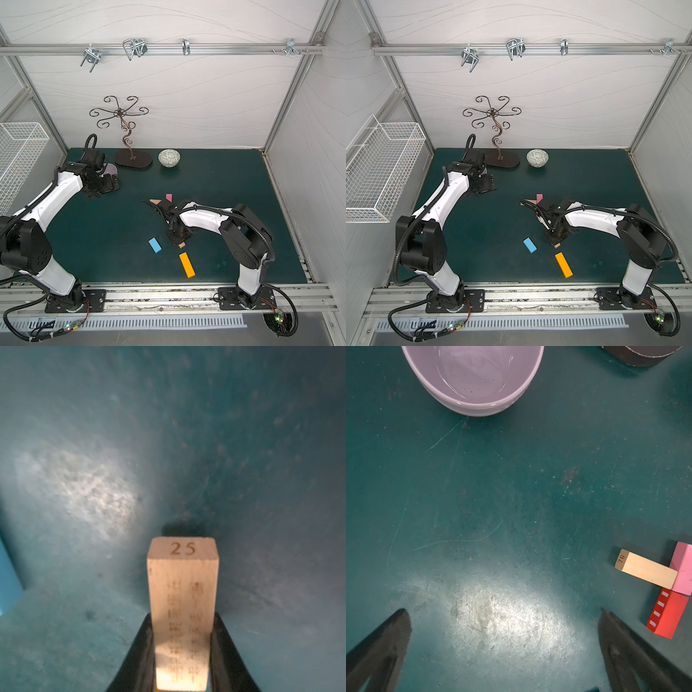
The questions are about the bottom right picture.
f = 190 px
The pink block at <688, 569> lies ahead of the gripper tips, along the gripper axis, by 12.6 cm.
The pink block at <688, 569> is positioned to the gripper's right.
